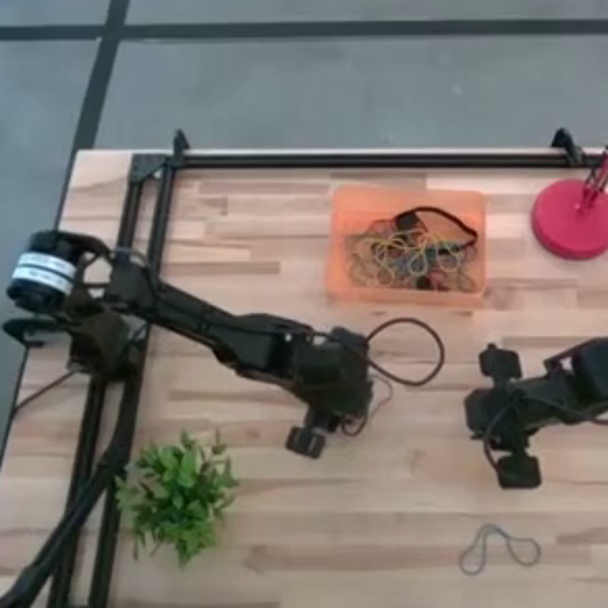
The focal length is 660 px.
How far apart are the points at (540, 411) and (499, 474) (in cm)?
14.3
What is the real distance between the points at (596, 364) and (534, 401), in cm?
8.6
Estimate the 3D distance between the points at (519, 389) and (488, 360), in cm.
15.4
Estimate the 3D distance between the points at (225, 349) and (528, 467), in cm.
41.4
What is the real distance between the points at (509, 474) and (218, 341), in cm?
40.0
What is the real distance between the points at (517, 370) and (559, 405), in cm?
15.3
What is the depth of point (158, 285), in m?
0.706
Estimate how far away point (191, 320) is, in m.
0.732
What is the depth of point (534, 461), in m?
0.865
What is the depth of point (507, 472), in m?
0.842
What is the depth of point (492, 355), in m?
0.913
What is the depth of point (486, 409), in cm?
83.7
